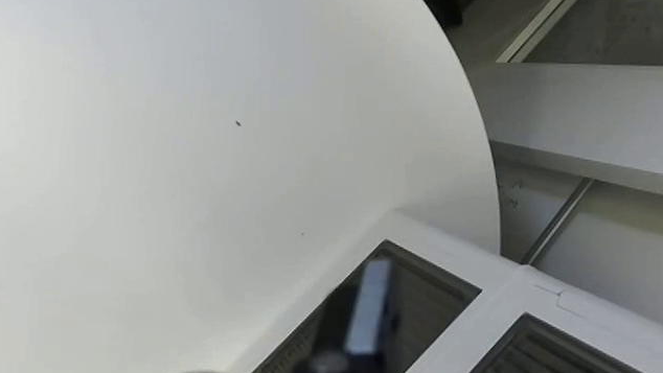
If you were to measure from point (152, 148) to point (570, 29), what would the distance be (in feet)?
2.359

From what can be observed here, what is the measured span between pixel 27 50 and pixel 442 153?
1.383 feet

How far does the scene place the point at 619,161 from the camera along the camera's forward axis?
2.733 ft

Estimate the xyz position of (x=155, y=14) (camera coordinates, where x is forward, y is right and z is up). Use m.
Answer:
(0.761, -0.161, 0.161)

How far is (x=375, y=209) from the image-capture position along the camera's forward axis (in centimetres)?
85.7

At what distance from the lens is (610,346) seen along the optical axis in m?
0.482

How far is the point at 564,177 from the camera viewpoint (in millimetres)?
1044

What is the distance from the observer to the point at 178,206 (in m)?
0.792

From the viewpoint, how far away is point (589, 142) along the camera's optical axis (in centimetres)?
89.7

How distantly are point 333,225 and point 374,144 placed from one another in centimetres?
9.9

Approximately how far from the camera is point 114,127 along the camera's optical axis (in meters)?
0.765

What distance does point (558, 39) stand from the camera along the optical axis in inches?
47.72

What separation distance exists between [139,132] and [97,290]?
0.517ft

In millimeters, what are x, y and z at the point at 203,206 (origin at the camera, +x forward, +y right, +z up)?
(800, -124, -20)

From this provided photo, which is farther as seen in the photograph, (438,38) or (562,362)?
(438,38)

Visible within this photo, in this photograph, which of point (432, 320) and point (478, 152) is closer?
point (432, 320)

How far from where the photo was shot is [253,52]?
0.792m

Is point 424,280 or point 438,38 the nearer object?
point 424,280

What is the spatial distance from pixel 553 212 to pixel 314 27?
43.6 cm

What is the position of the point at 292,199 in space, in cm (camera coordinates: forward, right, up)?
(82.6, -3.9, -1.3)

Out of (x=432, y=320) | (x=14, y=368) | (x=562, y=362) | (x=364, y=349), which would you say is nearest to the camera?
(x=364, y=349)

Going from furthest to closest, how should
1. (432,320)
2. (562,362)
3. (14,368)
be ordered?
(14,368)
(432,320)
(562,362)

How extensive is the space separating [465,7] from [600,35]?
29.8cm
